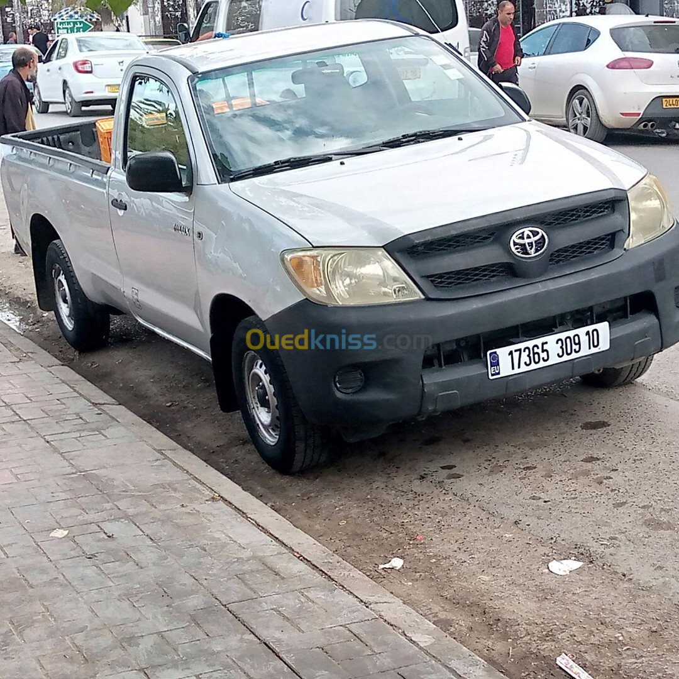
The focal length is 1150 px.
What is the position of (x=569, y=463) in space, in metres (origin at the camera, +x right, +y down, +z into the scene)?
(0.96, 0.52, 4.79)

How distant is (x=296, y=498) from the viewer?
480cm

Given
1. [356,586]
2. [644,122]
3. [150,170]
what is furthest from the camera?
[644,122]

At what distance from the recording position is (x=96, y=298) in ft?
22.6

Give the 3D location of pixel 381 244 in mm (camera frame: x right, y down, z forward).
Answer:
(158, -360, 4348)

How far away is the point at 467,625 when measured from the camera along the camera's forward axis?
11.8ft

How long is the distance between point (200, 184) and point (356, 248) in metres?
1.12

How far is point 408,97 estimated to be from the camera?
564 cm

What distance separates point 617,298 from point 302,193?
4.50 ft

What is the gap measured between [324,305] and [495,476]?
1.05 metres

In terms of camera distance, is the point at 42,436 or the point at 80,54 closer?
the point at 42,436

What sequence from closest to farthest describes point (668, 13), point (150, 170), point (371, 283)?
point (371, 283) < point (150, 170) < point (668, 13)

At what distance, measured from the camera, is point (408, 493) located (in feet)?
15.4

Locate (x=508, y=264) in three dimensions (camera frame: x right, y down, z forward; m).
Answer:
(0.66, -0.29, 4.51)

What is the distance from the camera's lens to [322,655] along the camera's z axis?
10.5 ft

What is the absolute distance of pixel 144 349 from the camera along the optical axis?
24.7ft

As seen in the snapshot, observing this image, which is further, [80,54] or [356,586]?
[80,54]

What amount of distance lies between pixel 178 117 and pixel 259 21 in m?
10.2

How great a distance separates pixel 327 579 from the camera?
3.71m

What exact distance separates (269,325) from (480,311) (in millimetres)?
835

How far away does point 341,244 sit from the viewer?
437cm

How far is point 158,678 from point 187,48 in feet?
12.5
